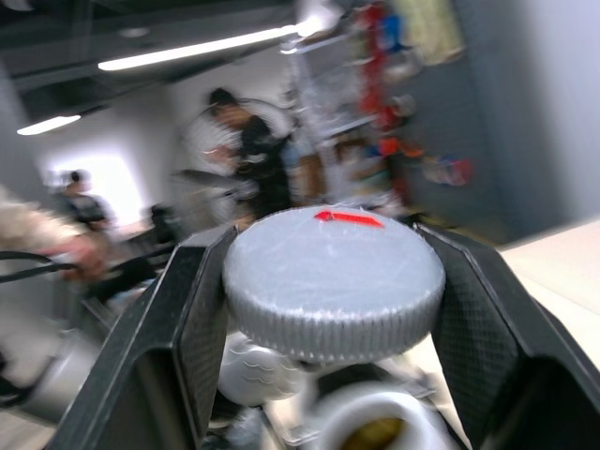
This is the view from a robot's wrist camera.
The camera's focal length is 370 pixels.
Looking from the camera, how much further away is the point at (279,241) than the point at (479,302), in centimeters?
By about 2.5 cm.
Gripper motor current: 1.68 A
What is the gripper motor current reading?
1.68 A
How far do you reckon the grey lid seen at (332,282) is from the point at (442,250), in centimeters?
Close to 2.7 cm.
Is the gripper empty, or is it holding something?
Holding something
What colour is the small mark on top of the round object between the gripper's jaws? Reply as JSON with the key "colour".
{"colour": "red"}
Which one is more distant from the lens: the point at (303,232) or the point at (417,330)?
The point at (303,232) is deeper.
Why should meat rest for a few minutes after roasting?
Resting helps the meat keep more of its juices when it is cut.
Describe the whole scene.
A gripper with two black jaws holds a round, ridged cap in an indoor workspace. The background is blurred, with people, shelves of assorted items and long ceiling lights. A pale surface is visible on the right.
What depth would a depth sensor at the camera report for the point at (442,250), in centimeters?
That's 8.3 cm.
